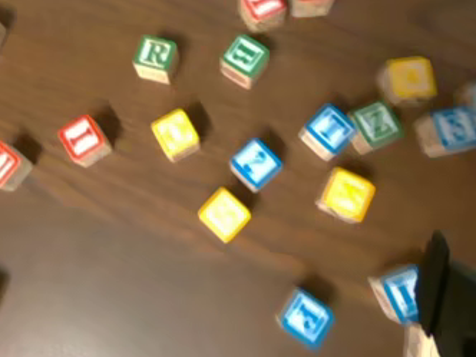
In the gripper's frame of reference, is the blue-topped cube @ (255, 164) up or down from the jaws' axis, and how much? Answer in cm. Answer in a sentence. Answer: Go 10.0cm down.
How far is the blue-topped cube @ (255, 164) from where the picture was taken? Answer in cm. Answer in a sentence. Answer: It's 37.1cm away.
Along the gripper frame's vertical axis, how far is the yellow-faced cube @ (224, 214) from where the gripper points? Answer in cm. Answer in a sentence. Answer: Move 13.3cm down.
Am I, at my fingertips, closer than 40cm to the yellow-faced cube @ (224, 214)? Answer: yes
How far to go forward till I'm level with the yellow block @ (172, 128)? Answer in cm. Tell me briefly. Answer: About 28.1cm, forward only.
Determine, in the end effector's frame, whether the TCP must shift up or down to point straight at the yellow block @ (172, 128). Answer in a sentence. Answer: Move the gripper down.
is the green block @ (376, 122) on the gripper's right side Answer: yes
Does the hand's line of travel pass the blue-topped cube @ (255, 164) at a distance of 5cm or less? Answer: no
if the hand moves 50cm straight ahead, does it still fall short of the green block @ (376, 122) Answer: no
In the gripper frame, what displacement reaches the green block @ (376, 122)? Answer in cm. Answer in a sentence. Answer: It's 15.9cm right, 6.8cm down and 26.9cm forward.
